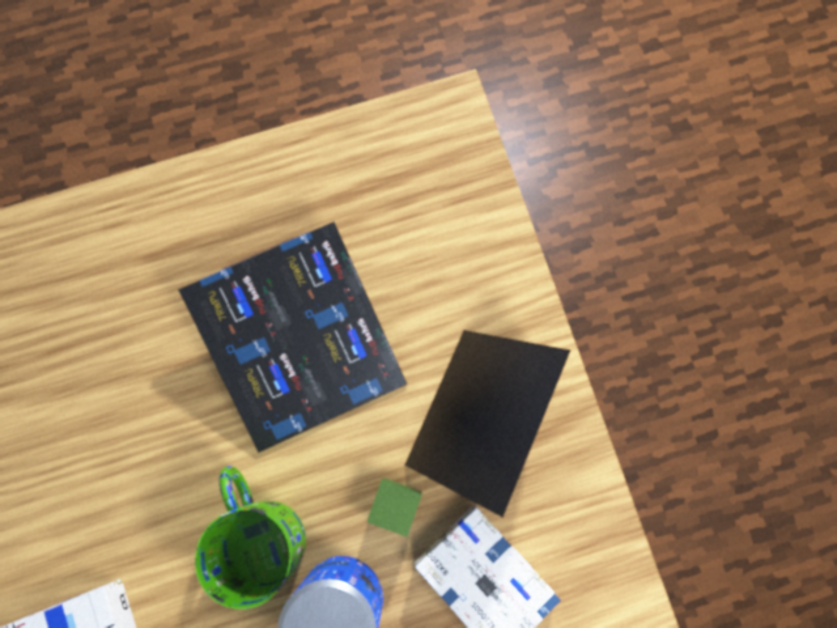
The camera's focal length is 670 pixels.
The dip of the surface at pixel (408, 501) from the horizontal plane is 0°.
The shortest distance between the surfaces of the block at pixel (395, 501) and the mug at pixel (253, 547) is 5.8 centimetres.
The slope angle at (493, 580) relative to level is 0°.
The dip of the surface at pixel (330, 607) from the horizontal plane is 0°.
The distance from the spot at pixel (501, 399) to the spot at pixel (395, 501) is 12.9 centimetres.
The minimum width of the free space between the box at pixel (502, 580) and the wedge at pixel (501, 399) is 0.6 centimetres.
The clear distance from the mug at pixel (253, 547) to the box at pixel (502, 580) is 9.9 centimetres.
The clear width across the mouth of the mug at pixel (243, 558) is 7.3 centimetres.
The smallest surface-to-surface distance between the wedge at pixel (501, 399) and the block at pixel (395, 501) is 1.5 centimetres.
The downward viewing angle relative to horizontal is 80°.
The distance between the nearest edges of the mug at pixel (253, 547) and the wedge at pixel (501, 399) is 10.6 centimetres.
